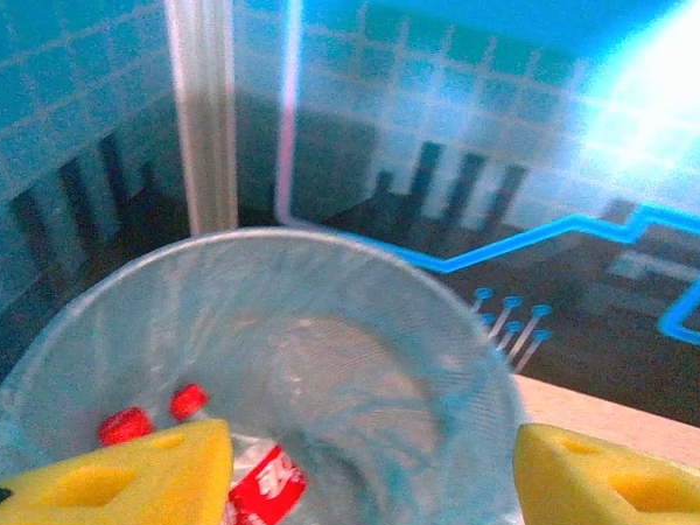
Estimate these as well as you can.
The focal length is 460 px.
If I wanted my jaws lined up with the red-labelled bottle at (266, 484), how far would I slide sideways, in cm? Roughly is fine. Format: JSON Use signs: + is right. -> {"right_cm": -8}
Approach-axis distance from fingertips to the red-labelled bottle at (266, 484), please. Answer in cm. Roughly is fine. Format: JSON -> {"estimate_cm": 17}
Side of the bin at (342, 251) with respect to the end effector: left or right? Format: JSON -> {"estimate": "left"}
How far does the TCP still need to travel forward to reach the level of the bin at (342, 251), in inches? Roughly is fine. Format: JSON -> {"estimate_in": 9}
